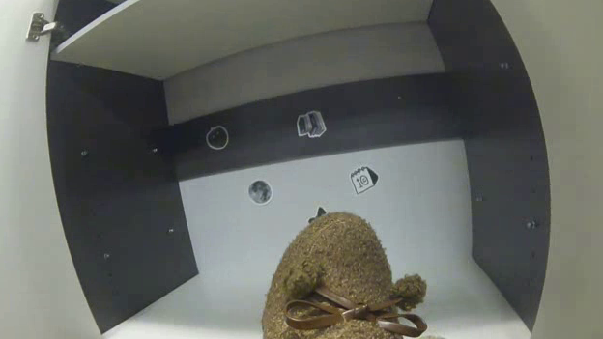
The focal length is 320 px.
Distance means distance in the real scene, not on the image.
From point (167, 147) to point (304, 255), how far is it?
0.483 metres

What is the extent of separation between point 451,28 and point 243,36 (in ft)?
1.036

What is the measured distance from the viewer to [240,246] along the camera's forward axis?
0.529m

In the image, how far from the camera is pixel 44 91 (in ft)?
0.941

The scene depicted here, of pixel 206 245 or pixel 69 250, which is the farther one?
pixel 206 245

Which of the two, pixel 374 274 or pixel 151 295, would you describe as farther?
pixel 151 295

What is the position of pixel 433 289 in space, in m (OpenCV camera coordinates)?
(0.171, 0.161, 0.336)

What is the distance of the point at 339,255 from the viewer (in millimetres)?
147

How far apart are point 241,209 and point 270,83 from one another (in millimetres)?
256

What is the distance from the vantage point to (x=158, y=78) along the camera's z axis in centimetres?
54.7

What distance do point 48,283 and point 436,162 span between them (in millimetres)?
557

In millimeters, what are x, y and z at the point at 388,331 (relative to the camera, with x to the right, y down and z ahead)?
(42, 79, 115)

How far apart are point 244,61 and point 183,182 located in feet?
0.925

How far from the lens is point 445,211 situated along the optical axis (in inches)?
17.61

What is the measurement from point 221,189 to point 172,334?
0.307 m

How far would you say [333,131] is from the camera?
0.491m

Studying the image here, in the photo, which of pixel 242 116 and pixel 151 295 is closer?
pixel 151 295

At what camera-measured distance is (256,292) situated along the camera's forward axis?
0.411 metres

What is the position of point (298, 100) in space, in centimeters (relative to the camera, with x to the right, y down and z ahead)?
(-0.4, -13.1, 50.5)

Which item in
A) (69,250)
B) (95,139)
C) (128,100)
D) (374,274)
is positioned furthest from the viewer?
(128,100)

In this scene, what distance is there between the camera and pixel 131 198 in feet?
1.383

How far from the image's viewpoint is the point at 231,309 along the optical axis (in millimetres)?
351

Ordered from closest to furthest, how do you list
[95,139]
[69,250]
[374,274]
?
[374,274], [69,250], [95,139]
